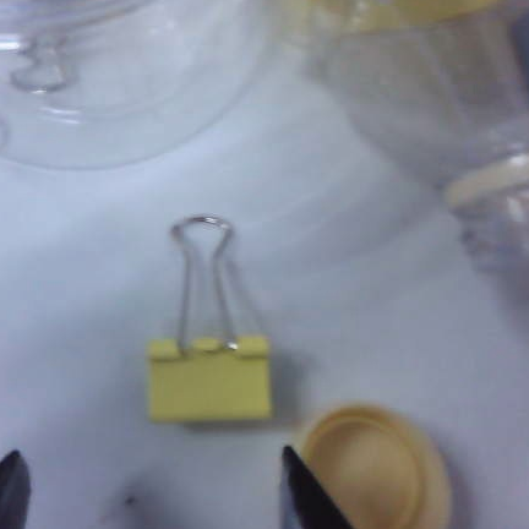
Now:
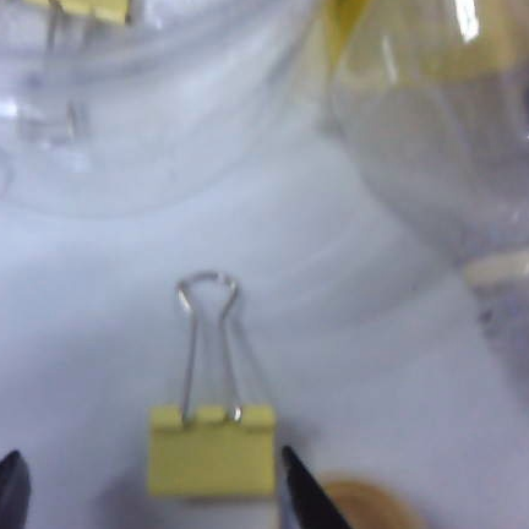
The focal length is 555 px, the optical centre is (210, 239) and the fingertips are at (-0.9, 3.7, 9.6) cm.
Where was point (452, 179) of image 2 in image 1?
[432, 109]
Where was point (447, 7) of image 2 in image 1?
out of view
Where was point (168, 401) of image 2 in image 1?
[165, 335]
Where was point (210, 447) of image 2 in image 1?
[206, 375]
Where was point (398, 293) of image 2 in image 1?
[388, 226]
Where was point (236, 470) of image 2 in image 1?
[233, 395]
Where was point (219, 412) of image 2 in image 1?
[215, 342]
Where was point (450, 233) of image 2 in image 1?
[432, 162]
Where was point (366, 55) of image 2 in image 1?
out of view
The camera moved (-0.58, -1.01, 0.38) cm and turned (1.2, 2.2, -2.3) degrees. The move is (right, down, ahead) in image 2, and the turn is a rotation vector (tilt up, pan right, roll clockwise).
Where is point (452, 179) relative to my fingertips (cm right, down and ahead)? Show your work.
Same point in image 1: (432, 109)
Lens distortion: small
Without the rotation = (432, 109) rotated by (-1.2, -2.2, 2.3) degrees = (411, 131)
Shift in y = 131 − 179 = -48 px
Pixels from centre = 131 − 239 = -108 px
Depth = (focal length × move down − pixels from centre × move ahead) ÷ shift = (555 × (-1.01) − (-108) × 0.38) ÷ (-48) = (-560.55 − (-41.04)) ÷ (-48) = -519.51 ÷ (-48) = 10.8 cm
Right of the camera = (x − centre x) × depth ÷ focal length = (452 − 210) × 10.8 ÷ 555 = 4.7 cm
Down from the camera = (y − centre y) × depth ÷ focal length = (179 − 239) × 10.8 ÷ 555 = -1.2 cm
Offset = (right, down, depth) − fingertips = (4.7, -1.2, 10.8) − (-0.9, 3.7, 9.6) = (5.6, -4.9, 1.2) cm
Would closing now pinch that exact spot? no
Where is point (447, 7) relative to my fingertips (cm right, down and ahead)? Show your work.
Same point in image 1: out of view, so can't triangulate
Depth by eye ≈ 9.6 cm
Right of the camera = (x − centre x) × depth ÷ focal length = (447 − 210) × 9.6 ÷ 555 = 4.1 cm
Down from the camera = (y − centre y) × depth ÷ focal length = (7 − 239) × 9.6 ÷ 555 = -4.0 cm
Offset = (right, down, depth) − fingertips = (4.1, -4.0, 9.6) − (-0.9, 3.7, 9.6) = (5.0, -7.7, 0.0) cm
Would closing now pinch that exact spot? no
